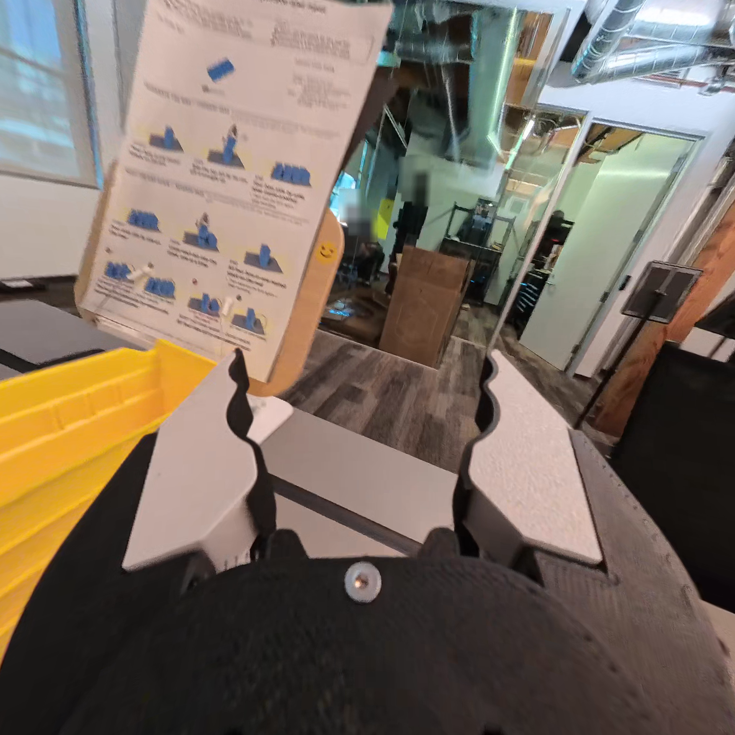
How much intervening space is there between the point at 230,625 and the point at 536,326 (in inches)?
189.21

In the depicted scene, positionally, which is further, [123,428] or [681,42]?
[681,42]

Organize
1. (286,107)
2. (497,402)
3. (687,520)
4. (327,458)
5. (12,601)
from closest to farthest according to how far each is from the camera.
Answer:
1. (497,402)
2. (12,601)
3. (286,107)
4. (327,458)
5. (687,520)

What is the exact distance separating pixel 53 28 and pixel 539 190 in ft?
16.57

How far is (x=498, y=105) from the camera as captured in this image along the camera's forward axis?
415.7cm

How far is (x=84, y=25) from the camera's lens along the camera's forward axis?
2228 millimetres

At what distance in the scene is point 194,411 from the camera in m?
0.09

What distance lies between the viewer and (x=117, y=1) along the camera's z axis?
2296mm

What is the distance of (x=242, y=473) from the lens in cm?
7.3

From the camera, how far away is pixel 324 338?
2883mm

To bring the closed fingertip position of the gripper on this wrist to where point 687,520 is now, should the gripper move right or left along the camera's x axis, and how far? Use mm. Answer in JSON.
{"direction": "right", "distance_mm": 579}

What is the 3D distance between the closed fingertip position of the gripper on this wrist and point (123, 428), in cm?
28.7

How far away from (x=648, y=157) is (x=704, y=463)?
4.07m

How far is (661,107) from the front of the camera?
8.790ft

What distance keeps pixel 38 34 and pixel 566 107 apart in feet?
13.56

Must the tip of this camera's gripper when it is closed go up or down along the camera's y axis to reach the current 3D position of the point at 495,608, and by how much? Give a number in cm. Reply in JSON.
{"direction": "down", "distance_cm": 5.0}

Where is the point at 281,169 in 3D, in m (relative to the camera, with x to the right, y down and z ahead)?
(-0.098, -0.228, 0.354)

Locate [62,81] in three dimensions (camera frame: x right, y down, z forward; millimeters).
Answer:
(-2240, -2099, 2262)

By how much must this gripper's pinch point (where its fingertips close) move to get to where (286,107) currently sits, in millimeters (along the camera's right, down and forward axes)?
(-91, -285, 200)

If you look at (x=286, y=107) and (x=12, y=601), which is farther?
(x=286, y=107)

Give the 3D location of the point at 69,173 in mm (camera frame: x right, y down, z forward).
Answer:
(-2381, -1550, 2461)

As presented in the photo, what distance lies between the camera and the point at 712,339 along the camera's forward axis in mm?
2384

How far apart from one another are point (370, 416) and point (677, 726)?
187.3 centimetres

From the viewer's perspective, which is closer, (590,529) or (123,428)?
(590,529)

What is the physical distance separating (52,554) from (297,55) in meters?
0.54

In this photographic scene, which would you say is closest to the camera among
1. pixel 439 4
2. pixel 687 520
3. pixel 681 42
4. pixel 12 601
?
pixel 12 601

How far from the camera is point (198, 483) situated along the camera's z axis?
0.07 metres
